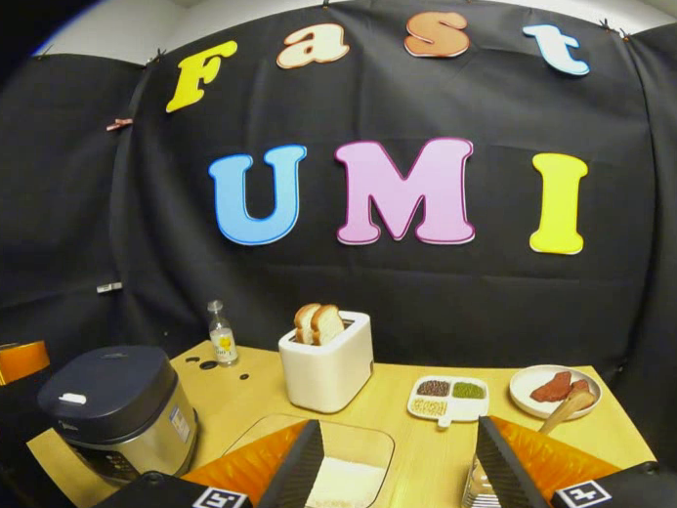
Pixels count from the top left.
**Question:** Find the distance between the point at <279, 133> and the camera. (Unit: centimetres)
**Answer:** 84.2

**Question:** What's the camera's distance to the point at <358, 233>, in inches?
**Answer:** 31.7

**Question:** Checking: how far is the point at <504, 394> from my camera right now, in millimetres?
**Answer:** 505

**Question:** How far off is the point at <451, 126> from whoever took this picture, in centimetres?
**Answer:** 73.0

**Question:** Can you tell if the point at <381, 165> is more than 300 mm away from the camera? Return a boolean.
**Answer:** true

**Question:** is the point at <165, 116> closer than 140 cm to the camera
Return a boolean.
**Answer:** true

